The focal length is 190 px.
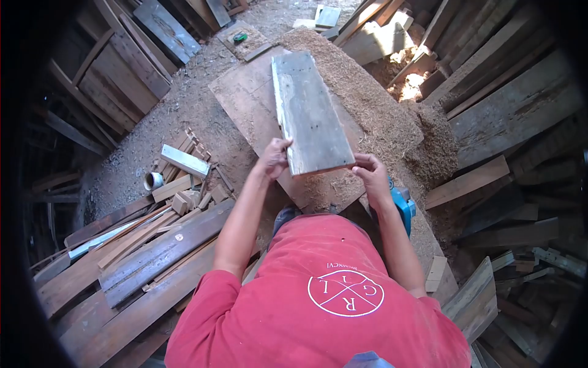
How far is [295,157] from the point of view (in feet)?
1.669

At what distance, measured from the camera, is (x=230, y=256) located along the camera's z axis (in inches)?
14.81

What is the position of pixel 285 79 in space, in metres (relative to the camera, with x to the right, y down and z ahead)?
(-0.086, -0.439, 0.642)

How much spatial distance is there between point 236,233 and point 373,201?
33.5cm

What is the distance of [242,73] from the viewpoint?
2.487ft

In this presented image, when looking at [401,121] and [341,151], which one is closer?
[341,151]

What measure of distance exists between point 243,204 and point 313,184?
1.110 feet

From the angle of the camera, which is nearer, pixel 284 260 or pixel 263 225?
pixel 284 260

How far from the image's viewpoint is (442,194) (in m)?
0.988

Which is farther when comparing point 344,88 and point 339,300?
point 344,88

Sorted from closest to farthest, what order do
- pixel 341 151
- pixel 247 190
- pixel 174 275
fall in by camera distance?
1. pixel 247 190
2. pixel 341 151
3. pixel 174 275

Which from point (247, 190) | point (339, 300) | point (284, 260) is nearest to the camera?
point (339, 300)

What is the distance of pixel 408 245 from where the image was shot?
402 mm

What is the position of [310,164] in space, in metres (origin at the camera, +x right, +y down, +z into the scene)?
(0.006, -0.071, 0.498)

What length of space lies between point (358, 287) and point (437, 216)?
1.189m

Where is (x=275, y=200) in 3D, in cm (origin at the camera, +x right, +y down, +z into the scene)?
(-24.6, 6.6, 139.7)

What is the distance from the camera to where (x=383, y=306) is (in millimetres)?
202

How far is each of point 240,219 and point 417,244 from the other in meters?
0.714

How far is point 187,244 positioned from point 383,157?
1126mm

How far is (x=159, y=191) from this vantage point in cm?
130.4

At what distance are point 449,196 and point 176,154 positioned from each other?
6.809ft

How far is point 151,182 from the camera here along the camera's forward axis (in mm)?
1305

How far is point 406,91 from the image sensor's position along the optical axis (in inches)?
39.50
